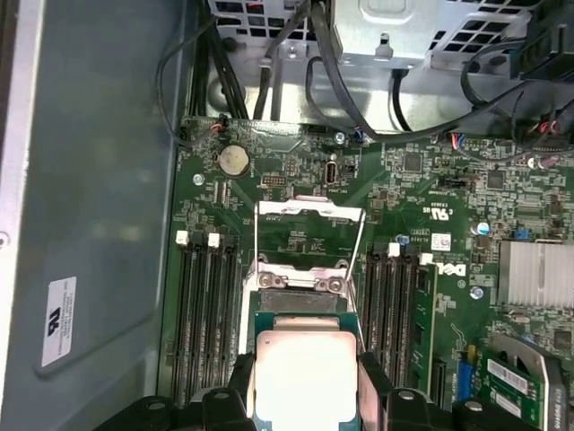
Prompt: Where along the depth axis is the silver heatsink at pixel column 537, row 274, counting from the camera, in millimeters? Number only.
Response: 231

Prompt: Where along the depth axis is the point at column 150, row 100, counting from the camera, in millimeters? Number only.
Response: 198

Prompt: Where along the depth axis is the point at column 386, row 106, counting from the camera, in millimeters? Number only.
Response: 260

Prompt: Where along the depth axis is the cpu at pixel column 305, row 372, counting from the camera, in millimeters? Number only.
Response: 145

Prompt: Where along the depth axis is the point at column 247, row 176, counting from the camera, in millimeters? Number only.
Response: 244

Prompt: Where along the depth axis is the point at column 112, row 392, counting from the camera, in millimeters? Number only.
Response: 180

